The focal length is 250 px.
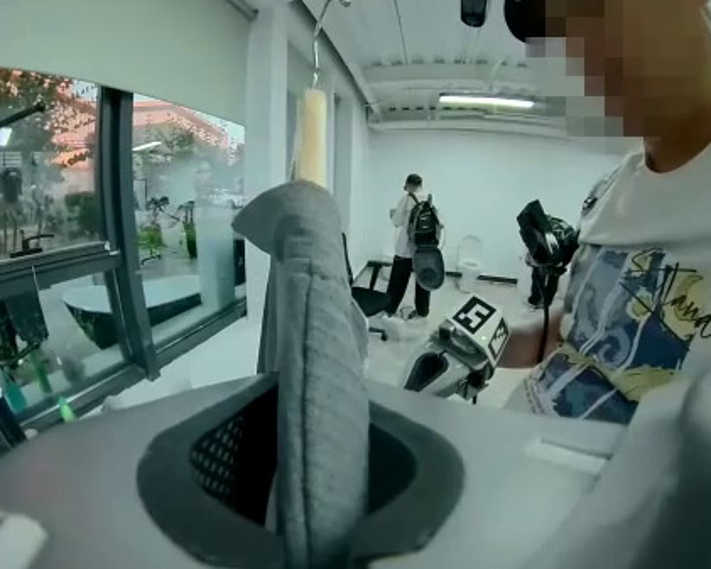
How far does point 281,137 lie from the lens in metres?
1.372

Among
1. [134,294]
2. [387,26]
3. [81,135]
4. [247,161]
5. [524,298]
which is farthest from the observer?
[524,298]

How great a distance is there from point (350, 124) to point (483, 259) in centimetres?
288.0

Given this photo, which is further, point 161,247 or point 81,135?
point 161,247

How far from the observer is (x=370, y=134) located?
3769mm

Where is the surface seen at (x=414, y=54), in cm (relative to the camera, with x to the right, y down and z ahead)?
(74.6, -236.6, 208.6)

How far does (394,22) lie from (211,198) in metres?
2.149

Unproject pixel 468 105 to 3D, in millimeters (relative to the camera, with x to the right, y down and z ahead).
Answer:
(1752, -2494, 3111)

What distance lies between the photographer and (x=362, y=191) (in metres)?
3.591

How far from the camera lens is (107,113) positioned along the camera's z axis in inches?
21.26

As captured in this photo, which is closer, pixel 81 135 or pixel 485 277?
pixel 81 135

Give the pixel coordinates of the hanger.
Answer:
[311,135]

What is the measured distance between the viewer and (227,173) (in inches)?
54.57

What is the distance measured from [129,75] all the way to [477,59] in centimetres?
313.0

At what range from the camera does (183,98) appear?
0.800 metres

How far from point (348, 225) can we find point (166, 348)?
94.96 inches

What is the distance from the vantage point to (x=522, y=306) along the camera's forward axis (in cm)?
330.7

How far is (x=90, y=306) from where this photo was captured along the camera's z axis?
0.860 meters

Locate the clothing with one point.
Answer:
(309,330)
